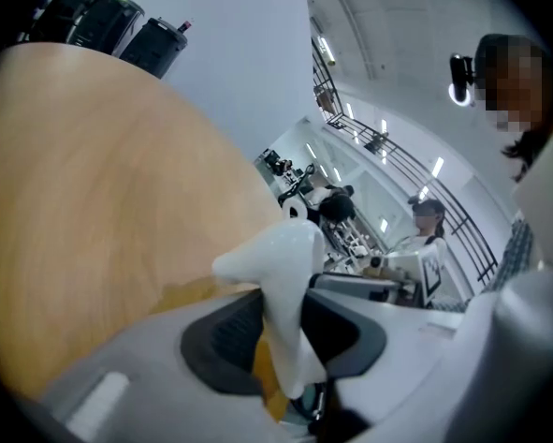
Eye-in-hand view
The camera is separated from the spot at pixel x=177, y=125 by 22.8 cm.
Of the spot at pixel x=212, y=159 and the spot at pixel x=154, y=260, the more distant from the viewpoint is the spot at pixel x=212, y=159.
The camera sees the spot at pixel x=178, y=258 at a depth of 11.6 cm.
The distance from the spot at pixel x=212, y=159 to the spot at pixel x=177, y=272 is 27.1 cm.
